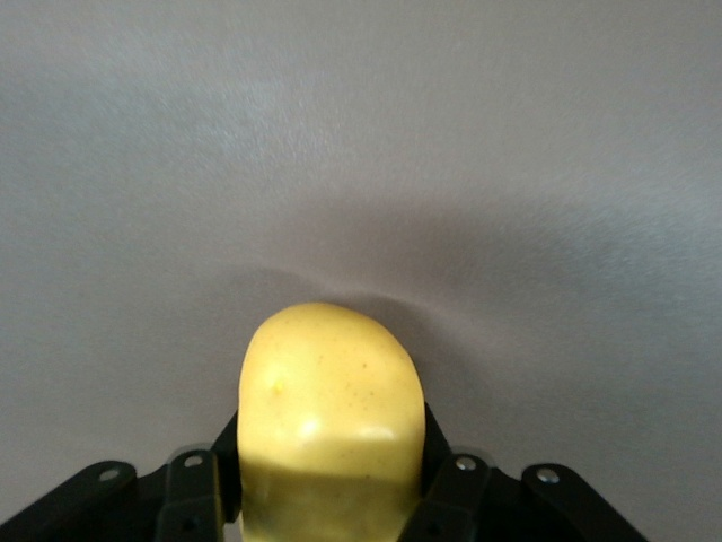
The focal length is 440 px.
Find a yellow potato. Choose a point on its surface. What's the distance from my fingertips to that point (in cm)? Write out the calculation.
Where the fingertips would meet: at (337, 441), depth ≈ 16.4 cm
Yellow potato: at (332, 398), depth ≈ 10.9 cm
Ahead = object depth - fingertip depth = 10.9 - 16.4 = -5.5 cm
Right of the fingertips ≈ 0.2 cm
Down from the fingertips ≈ -3.2 cm
Total distance = √(ahead² + right² + down²) = √((-5.5)² + 0.2² + (-3.2)²) = 6.4 cm
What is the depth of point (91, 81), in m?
0.153
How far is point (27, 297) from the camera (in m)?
0.171
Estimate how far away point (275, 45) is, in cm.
14.5
